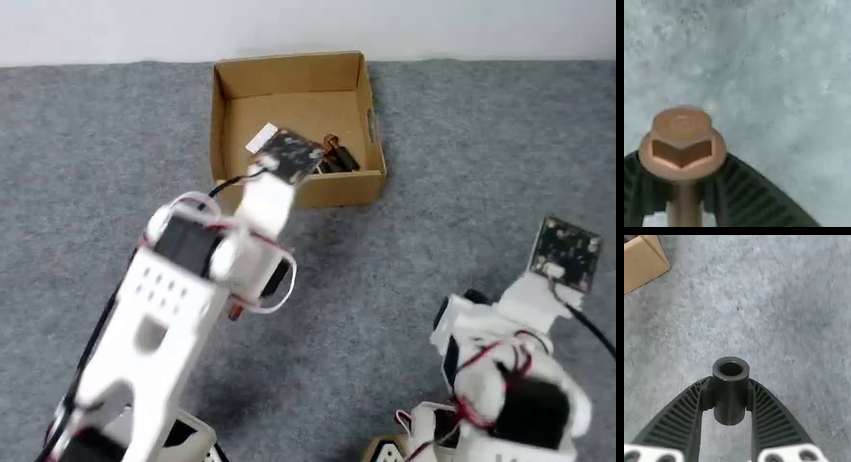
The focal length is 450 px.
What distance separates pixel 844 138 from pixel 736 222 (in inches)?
6.79

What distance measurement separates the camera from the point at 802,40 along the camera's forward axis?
250 millimetres

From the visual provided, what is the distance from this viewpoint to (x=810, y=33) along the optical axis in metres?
0.250

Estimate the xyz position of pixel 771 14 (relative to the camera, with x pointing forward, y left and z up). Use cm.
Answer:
(24.7, -1.9, 5.5)

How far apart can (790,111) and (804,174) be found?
0.037 m

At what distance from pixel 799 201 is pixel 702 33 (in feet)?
0.362

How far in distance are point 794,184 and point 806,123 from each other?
36 millimetres

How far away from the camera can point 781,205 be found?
0.103 m

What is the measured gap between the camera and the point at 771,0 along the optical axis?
24.6cm

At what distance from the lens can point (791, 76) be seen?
0.253 m

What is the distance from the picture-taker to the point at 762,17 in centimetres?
24.7

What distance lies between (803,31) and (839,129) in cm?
5.9

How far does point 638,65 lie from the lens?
0.815 feet

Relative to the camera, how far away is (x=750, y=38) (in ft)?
0.817

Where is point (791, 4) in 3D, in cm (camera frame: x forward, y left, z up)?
(24.7, -3.0, 6.0)

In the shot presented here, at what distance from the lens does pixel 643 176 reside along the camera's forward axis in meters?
0.115

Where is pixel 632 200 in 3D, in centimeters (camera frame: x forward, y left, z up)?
(10.5, 2.4, -2.0)

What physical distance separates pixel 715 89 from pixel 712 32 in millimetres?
32
